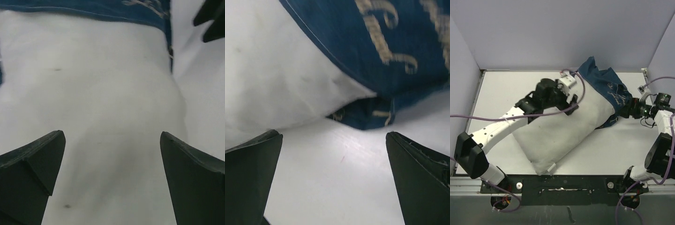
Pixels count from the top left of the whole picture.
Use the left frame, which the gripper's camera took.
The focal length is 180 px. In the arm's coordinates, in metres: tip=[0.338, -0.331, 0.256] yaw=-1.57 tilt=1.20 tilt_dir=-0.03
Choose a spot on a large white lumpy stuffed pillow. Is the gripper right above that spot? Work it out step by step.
Large white lumpy stuffed pillow: at (92, 93)
Going straight down, the gripper lands at: (108, 146)
Error right in the image: about -0.023 m
Error up in the image: about 0.063 m
Image right, in the arm's axes = (cos(yaw), sin(yaw)) = (cos(-1.57), sin(-1.57)) = (0.001, -1.000)
Image up, in the arm's axes = (-sin(yaw), cos(yaw)) = (1.000, 0.001)
Move = error right * image right + error up * image up = -0.023 * (0.001, -1.000) + 0.063 * (1.000, 0.001) = (0.063, 0.023) m
New position = tip + move = (0.338, -0.331) + (0.063, 0.023) = (0.401, -0.308) m
Length of the move = sqrt(0.063^2 + 0.023^2) = 0.067 m
Lined up (within 0.02 m)? 0.067 >= 0.02, so no
